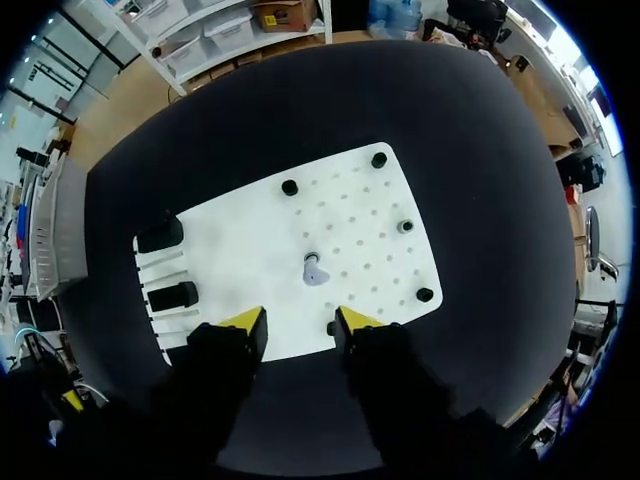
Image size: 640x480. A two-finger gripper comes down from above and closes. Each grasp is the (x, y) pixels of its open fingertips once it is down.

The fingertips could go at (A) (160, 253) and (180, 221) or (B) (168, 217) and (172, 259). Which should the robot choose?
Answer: B

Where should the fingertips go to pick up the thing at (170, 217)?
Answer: [[163, 217], [170, 260]]

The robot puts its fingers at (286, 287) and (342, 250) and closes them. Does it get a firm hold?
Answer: Yes

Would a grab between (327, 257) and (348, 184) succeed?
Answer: No

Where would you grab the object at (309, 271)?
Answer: [[292, 280], [335, 255]]

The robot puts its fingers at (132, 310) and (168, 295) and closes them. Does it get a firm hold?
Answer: No

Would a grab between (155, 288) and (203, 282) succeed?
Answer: Yes

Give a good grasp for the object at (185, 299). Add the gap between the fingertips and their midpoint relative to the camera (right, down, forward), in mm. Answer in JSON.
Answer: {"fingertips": [[173, 274], [185, 317]], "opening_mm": 43, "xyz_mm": [-124, 61, 171]}

